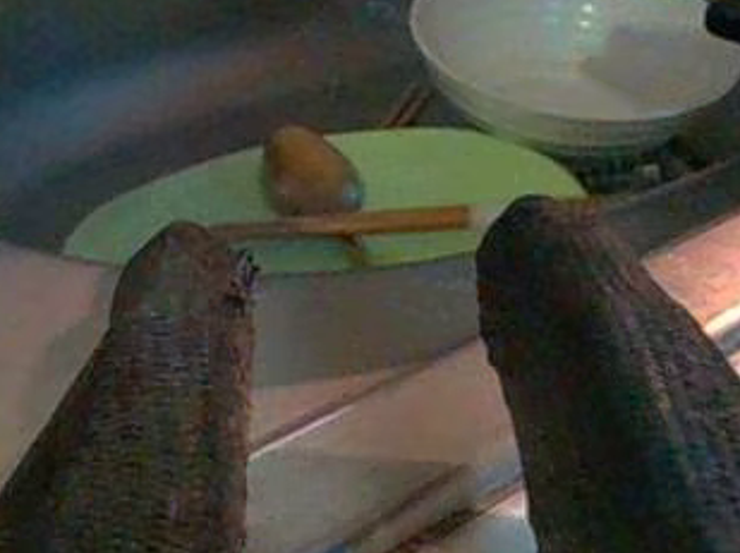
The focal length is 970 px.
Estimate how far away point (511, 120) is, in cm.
44.5
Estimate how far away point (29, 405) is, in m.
0.13
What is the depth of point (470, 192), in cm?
43.8
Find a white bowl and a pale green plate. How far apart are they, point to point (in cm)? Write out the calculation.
White bowl: pixel (580, 56), depth ≈ 48.9 cm
Pale green plate: pixel (425, 163), depth ≈ 45.3 cm
Gap across the image ≈ 10.1 cm
Depth gap = 48.9 - 45.3 = 3.6 cm
Total distance = √(gap across the image² + depth gap²) = √(10.1² + 3.6²) = 10.7 cm
